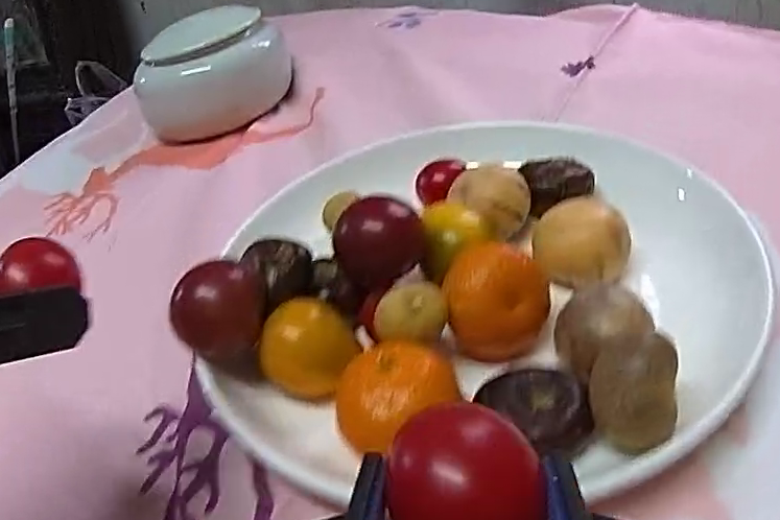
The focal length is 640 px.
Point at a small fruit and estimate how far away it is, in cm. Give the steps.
Pixel: (307, 346)
Opposite edges: (281, 387), (331, 306)
Span in the image = √((331 − 281)² + (387 − 306)²) = 95 px
True span ≈ 3.8 cm
Distance = focal length × true span ÷ span in the image = 640 × 3.8 ÷ 95 = 25.6 cm
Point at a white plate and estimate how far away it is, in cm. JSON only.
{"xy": [701, 275], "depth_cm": 28.2}
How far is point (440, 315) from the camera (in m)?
0.238
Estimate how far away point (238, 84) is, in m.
0.458
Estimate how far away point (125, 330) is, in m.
0.314
